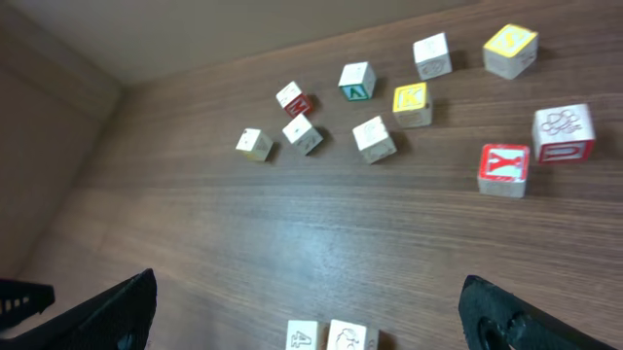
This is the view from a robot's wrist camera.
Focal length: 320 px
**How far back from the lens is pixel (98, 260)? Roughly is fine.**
0.51 metres

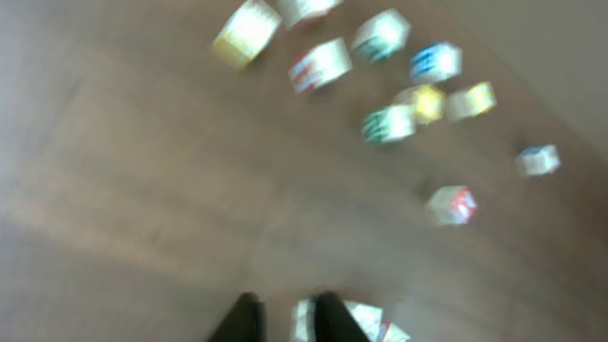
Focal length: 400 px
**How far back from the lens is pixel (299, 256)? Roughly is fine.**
0.34 metres

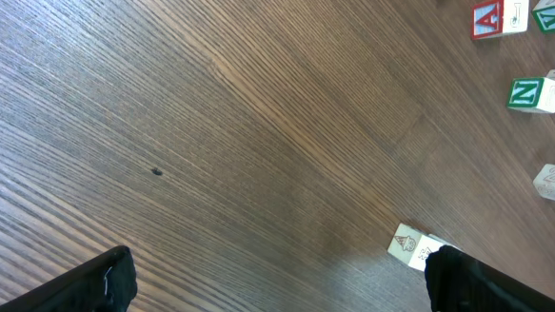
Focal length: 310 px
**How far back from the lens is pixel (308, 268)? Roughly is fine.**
0.26 metres

